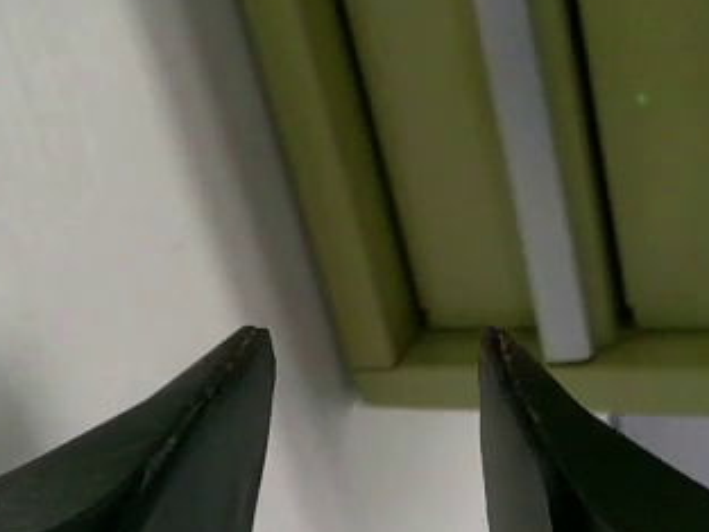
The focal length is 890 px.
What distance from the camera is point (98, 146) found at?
186 mm

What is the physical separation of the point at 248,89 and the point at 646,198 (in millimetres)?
106

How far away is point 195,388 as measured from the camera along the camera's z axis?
11.5cm

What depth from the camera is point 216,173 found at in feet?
0.718

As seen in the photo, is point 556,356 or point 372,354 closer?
point 556,356

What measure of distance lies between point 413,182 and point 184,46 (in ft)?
0.242

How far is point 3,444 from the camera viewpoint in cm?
16.3

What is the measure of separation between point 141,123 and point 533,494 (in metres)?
0.136

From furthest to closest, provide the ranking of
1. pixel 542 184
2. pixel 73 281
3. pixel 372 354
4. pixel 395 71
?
1. pixel 372 354
2. pixel 395 71
3. pixel 542 184
4. pixel 73 281

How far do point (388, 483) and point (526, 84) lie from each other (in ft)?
0.475

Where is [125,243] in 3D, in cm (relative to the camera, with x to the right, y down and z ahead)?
(-4.8, -0.5, 19.1)

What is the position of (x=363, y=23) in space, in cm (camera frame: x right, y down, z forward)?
(0.3, -6.4, 23.4)

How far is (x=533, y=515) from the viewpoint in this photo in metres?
0.090

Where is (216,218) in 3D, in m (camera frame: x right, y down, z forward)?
(-0.033, -0.012, 0.218)

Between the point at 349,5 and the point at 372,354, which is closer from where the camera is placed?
the point at 349,5

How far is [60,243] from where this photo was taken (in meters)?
0.176

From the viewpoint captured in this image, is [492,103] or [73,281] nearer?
[73,281]

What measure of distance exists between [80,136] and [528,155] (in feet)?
0.335

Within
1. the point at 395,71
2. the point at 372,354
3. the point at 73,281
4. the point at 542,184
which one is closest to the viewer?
the point at 73,281

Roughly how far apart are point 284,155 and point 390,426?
0.102 m

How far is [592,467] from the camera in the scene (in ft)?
0.287

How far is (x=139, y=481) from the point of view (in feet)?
0.282

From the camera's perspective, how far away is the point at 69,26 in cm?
18.0
